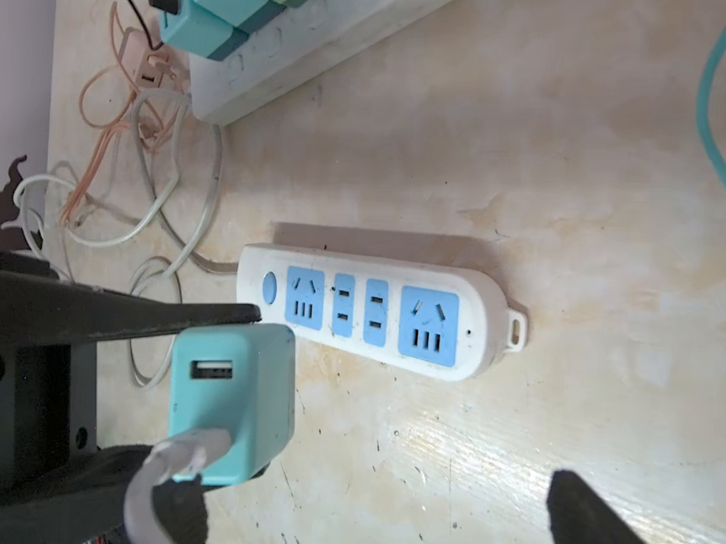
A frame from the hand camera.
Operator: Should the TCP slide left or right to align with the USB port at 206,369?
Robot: left
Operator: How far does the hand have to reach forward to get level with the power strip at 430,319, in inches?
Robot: 5 inches
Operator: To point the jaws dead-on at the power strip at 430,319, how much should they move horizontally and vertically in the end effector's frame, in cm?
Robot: 3 centimeters right and 5 centimeters down
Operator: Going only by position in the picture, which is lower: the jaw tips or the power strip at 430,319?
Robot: the jaw tips
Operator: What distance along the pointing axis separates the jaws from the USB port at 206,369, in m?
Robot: 0.04 meters
